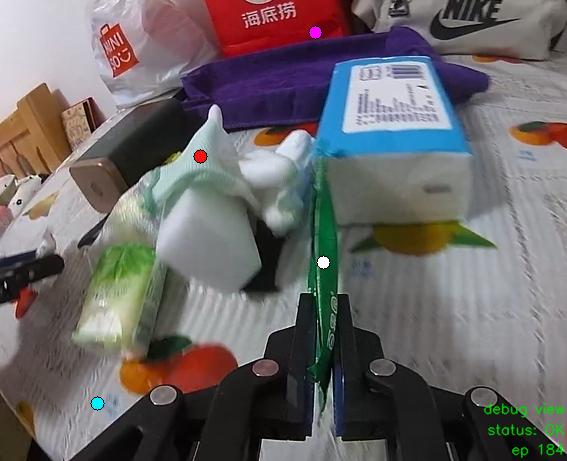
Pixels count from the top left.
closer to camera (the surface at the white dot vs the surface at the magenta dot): The surface at the white dot.
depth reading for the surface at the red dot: 7in.
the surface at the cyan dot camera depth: 6in.
